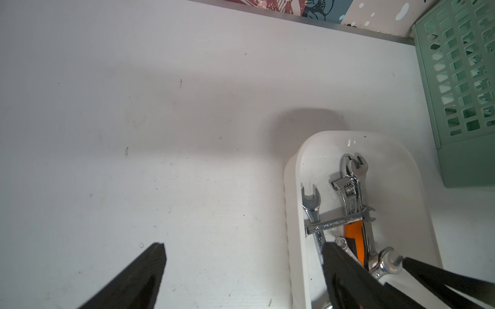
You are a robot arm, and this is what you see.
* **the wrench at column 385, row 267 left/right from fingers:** 18.5 centimetres to the right
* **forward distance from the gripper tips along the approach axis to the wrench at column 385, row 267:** 7.5 centimetres
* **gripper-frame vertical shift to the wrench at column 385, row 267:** 14.2 centimetres down
